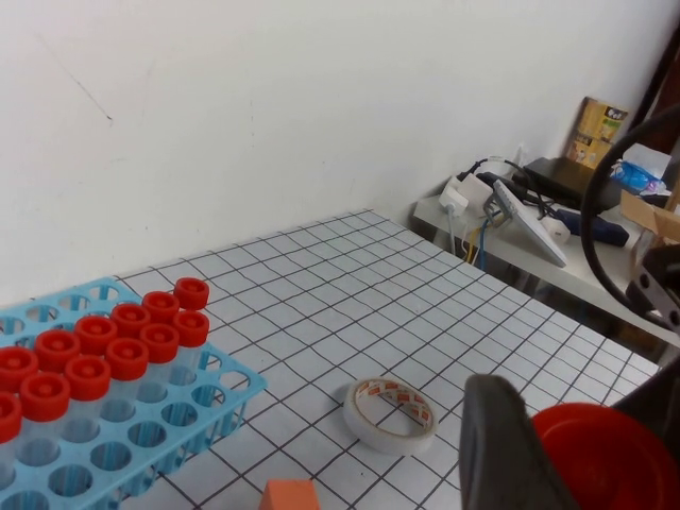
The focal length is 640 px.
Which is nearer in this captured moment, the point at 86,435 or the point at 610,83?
the point at 86,435

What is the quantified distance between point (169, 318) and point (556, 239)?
87.1 cm

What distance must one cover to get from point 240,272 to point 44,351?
34.5cm

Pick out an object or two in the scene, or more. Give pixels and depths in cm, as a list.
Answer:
- tape roll [390, 415]: 59.3 cm

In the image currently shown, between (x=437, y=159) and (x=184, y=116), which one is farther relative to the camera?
(x=437, y=159)

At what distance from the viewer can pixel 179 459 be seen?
1.537 feet

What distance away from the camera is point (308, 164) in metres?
0.860

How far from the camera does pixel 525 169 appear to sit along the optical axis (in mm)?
1501

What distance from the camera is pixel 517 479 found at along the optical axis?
3.09 inches

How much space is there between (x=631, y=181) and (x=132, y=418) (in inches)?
57.34

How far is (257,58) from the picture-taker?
0.697 metres

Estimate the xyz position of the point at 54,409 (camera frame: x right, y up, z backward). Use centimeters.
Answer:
(-17.1, -8.8, -38.8)

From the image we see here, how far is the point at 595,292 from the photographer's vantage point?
1035 mm

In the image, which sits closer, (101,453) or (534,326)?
(101,453)

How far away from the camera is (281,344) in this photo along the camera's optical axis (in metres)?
0.639

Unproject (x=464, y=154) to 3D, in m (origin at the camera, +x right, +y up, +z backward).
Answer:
(0.241, 0.212, -1.269)

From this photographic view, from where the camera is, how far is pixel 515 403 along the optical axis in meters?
0.100

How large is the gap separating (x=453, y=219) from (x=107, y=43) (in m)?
0.782
